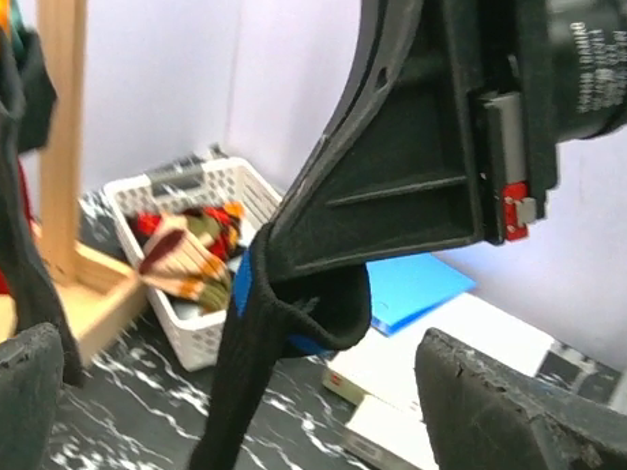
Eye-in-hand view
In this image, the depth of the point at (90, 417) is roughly 56.6 cm.
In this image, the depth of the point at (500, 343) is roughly 78.3 cm.
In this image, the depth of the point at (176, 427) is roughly 57.9 cm.
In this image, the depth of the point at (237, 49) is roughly 102.6 cm.
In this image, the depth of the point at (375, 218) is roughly 21.9 cm.
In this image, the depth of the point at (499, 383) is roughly 10.6 cm.
